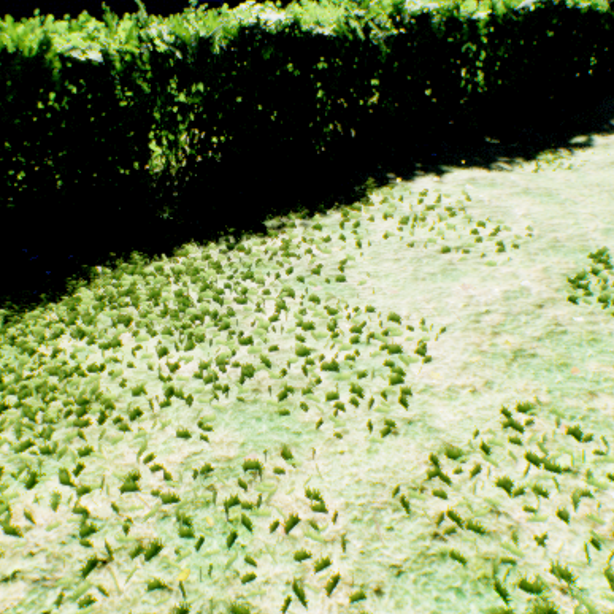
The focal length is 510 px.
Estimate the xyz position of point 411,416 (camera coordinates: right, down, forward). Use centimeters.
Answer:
(67, 73, 359)

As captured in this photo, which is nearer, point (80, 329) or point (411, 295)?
point (80, 329)

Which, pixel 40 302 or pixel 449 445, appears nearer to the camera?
pixel 449 445

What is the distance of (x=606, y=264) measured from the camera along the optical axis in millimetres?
5484

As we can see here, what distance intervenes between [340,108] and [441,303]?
526 centimetres

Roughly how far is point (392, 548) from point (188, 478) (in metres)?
1.20

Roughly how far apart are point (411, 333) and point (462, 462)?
135 centimetres

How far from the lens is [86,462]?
3.11m

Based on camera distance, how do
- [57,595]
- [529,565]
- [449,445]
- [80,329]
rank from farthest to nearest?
[80,329] > [449,445] > [529,565] > [57,595]

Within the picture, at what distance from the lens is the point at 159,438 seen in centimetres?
330

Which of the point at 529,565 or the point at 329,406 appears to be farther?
the point at 329,406

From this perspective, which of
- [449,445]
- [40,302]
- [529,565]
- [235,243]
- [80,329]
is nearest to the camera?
[529,565]

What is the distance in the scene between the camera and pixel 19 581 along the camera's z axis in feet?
8.14

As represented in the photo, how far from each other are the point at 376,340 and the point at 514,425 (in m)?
1.20

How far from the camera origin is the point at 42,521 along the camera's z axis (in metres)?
2.76

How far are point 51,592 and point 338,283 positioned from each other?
354 cm

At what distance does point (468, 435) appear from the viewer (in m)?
3.46

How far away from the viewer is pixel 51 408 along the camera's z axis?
3.38m

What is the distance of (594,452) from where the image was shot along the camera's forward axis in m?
3.37

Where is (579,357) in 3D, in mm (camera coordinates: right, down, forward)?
(1997, 369, 4185)

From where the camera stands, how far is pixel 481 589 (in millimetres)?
2615

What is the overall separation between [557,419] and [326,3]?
25.0ft

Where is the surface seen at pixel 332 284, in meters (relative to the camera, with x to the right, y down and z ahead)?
(0.22, -0.23, 5.11)
